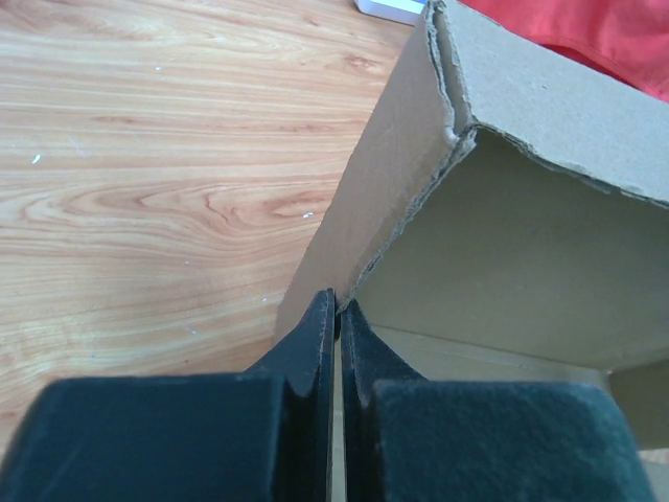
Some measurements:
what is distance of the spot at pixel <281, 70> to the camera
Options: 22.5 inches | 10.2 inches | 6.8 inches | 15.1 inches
15.1 inches
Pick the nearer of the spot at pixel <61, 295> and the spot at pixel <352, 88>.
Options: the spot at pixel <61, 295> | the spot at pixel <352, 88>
the spot at pixel <61, 295>
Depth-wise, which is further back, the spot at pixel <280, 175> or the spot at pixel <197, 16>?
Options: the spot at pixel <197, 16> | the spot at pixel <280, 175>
the spot at pixel <197, 16>
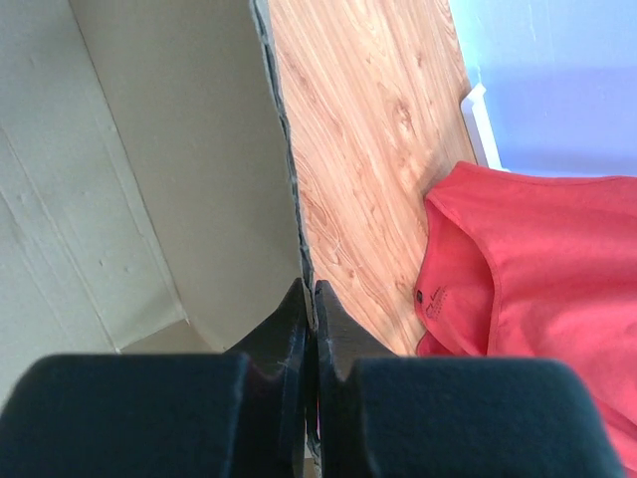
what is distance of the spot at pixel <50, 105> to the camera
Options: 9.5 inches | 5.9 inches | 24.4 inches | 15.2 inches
9.5 inches
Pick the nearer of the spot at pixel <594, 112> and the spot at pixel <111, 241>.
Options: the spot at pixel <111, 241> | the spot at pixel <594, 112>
the spot at pixel <111, 241>
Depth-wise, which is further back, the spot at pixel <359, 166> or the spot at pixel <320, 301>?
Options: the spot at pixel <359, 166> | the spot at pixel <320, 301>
the spot at pixel <359, 166>
